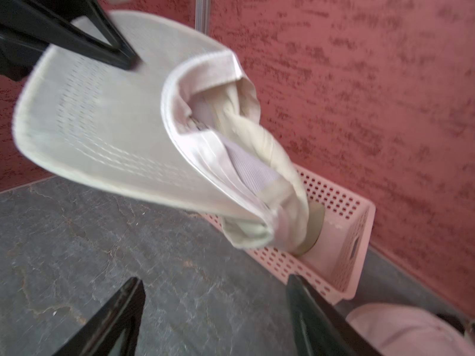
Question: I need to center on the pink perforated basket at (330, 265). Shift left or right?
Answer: Right

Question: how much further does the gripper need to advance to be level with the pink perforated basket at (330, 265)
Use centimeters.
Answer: 22.7 centimeters

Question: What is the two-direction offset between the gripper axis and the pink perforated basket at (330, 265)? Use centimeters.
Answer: 23.8 centimeters to the right, 25.0 centimeters down

